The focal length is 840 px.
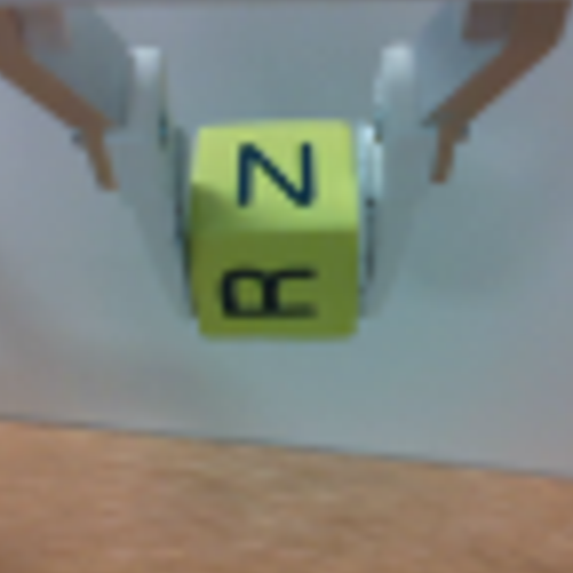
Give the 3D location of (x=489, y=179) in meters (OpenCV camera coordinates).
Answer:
(0.065, -0.034, 0.266)

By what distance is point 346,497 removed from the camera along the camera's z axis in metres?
0.37

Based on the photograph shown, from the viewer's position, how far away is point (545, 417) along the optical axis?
0.34 metres

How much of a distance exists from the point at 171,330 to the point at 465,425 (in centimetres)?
13.0

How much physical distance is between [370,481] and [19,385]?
169 millimetres

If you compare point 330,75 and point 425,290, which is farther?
point 425,290

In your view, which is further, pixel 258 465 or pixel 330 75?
pixel 258 465

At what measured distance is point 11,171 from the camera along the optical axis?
0.30 meters

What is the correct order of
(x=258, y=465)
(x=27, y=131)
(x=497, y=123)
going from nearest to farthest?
1. (x=497, y=123)
2. (x=27, y=131)
3. (x=258, y=465)

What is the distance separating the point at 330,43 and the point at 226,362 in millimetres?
155

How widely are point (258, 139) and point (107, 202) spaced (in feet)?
0.41

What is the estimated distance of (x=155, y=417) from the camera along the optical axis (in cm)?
39.5

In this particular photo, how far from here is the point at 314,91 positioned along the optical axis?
262 millimetres

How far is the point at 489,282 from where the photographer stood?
0.971 ft

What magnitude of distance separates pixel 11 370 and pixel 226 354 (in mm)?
109

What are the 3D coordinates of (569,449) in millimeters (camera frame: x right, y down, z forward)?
(118, 68, 351)

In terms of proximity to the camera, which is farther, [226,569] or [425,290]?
[226,569]

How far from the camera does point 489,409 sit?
0.34m

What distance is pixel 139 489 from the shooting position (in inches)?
15.05

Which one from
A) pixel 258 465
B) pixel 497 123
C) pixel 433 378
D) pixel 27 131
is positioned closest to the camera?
pixel 497 123

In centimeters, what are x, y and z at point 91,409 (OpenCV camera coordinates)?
(-9.2, 5.9, 40.2)

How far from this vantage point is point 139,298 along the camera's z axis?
340 mm

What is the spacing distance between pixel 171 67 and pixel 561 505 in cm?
24.0
